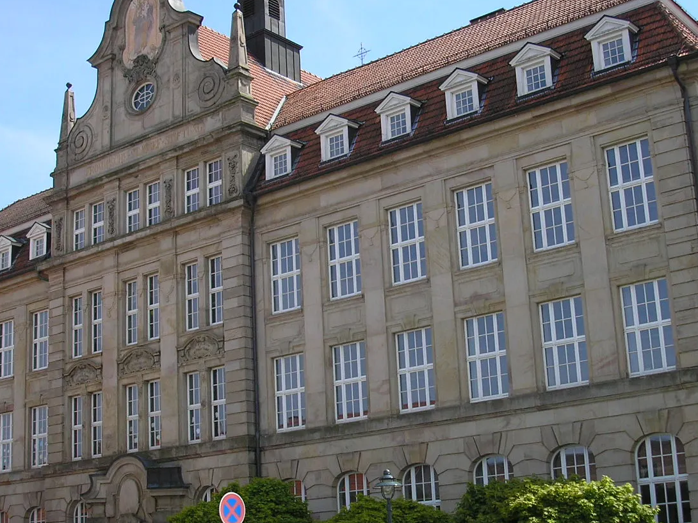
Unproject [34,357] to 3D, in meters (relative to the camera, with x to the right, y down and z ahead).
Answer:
(-12.25, 3.73, 42.92)

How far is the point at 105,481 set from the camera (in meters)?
34.4

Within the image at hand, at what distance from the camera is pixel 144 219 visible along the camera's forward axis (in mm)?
37587

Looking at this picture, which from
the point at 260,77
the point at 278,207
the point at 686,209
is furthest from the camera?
the point at 260,77

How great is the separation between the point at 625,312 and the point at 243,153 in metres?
14.0

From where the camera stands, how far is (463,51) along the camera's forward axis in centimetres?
3405

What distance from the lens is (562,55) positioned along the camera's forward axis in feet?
96.7

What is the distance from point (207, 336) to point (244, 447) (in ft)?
13.1

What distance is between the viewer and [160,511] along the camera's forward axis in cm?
3319

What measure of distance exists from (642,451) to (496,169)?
27.5ft

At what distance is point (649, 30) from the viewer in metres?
28.0

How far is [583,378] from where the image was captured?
26.8 meters

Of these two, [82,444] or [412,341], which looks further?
[82,444]

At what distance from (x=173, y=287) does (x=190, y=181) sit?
3.59 meters

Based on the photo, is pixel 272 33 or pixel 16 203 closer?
pixel 272 33

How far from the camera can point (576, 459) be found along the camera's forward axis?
1042 inches

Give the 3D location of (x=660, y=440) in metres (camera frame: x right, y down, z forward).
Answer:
(7.14, 4.10, 25.24)

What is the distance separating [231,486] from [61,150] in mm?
16996

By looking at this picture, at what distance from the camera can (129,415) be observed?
36617 mm

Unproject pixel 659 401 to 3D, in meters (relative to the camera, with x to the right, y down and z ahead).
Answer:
(7.10, 3.20, 25.17)

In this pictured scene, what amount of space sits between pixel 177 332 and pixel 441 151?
1089cm

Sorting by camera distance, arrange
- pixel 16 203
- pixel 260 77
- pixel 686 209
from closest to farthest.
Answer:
pixel 686 209 < pixel 260 77 < pixel 16 203
